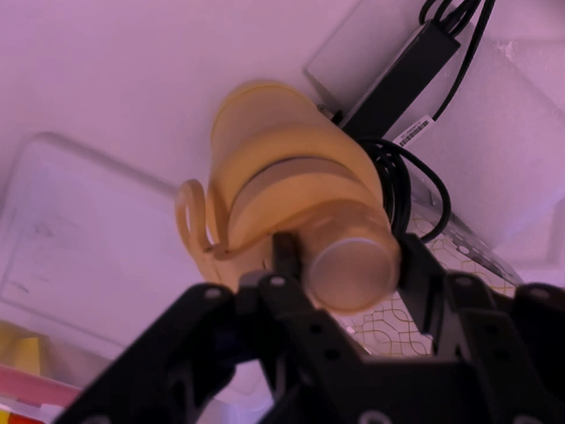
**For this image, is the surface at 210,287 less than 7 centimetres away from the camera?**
nope

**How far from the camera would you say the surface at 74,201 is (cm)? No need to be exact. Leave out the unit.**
38

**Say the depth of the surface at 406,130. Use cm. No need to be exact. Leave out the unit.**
38

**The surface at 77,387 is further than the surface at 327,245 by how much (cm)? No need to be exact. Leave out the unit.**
26

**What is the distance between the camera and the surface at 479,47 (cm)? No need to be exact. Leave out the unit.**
36

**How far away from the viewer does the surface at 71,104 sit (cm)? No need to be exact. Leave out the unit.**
36

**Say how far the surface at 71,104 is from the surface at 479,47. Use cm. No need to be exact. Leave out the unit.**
34

